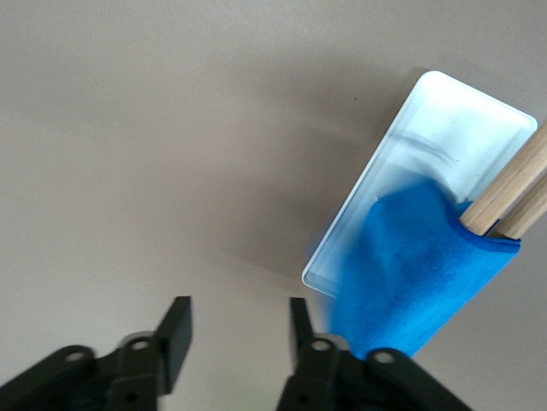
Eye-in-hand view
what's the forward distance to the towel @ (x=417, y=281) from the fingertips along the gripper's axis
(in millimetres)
57 mm from the fingertips.
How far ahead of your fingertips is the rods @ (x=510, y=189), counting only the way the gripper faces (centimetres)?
Estimated 3.2 cm.
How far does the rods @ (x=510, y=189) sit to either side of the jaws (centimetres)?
Something like 14.7 cm right.
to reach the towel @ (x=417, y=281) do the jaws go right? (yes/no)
Yes
